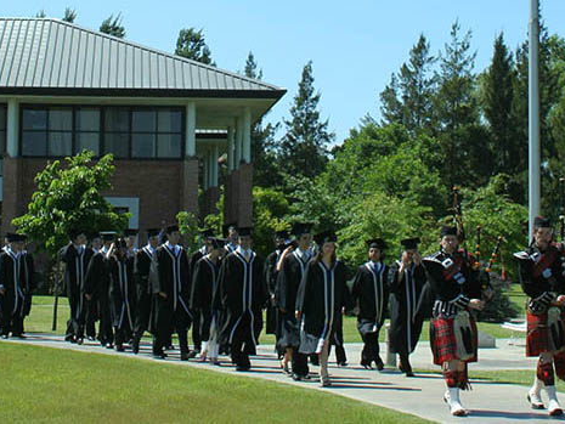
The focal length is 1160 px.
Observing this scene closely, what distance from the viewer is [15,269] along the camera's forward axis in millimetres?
18300

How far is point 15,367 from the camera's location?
13008 mm

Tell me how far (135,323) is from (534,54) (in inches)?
310

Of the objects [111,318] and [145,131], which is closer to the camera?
[111,318]

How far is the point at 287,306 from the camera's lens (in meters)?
12.4

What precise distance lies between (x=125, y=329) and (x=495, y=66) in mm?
48288

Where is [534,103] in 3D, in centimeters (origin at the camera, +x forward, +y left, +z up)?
(1921, -407, 176)

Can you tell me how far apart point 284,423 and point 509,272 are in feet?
105

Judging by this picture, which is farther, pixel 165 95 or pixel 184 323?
pixel 165 95

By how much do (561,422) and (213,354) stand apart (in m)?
5.61

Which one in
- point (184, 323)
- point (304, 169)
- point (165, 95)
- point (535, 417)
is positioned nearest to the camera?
point (535, 417)

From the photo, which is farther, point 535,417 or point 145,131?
point 145,131

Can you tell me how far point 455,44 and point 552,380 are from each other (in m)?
68.6

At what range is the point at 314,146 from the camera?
7886cm

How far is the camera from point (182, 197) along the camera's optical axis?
123ft

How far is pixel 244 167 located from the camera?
38229mm

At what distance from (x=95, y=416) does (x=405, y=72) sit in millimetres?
68441

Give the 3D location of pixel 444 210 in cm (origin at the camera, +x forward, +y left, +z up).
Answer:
(5903, -807, 6)

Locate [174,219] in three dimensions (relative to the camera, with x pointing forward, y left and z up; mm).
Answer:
(37531, 3516, -237)

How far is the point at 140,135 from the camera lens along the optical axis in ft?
125

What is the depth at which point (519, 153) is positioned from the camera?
6239 centimetres

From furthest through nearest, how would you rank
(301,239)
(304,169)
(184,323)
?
(304,169)
(184,323)
(301,239)

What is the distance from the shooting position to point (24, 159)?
37.5 m
